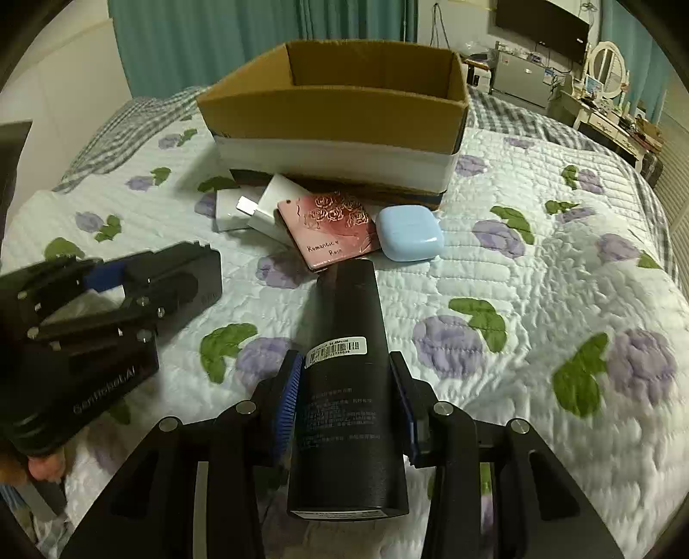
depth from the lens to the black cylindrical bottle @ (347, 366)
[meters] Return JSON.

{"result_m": 0.10}

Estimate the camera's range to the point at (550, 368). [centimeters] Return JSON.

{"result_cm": 10}

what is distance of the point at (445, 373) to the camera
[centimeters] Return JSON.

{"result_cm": 15}

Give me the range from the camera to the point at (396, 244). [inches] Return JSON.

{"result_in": 7}

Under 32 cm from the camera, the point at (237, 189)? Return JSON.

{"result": true}

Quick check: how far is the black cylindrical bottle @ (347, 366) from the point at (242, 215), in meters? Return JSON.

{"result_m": 0.18}

